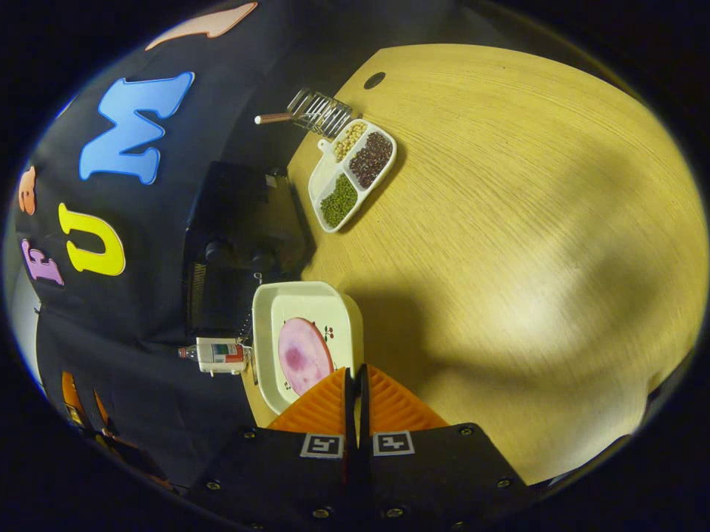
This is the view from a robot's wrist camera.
From the pale wooden table at (506, 222) to the wooden handle at (274, 118) it is 299 mm.
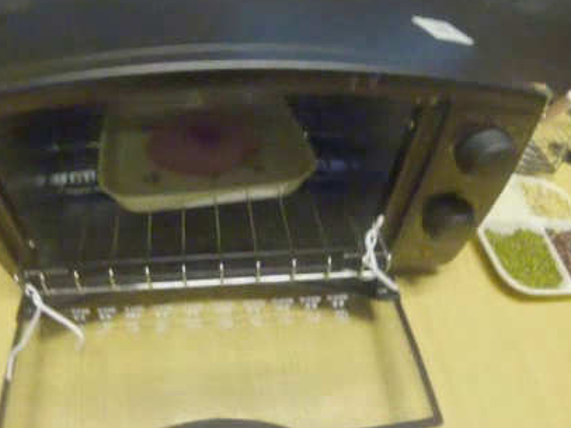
From the oven at (477, 188) to the spot at (547, 51) it is 511 mm.
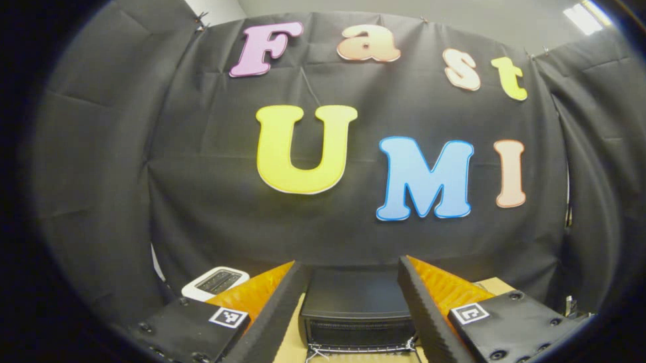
From the small black electric oven at (355, 310) to the white toaster-like appliance at (215, 283) it is 400 mm.
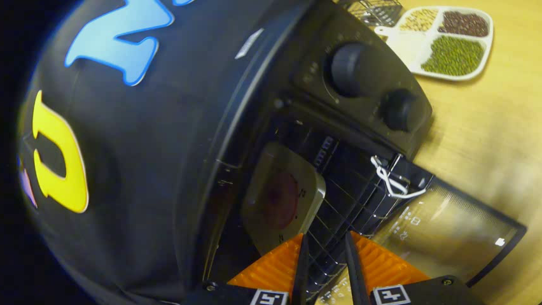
From the spot at (337, 16) to the spot at (344, 204) it is 172 mm.
